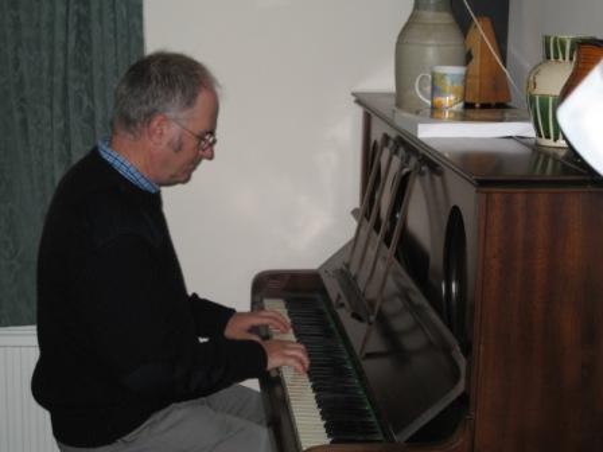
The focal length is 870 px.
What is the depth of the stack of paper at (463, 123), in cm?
186.3
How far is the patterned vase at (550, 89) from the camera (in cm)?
170.0
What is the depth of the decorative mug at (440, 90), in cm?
192.9
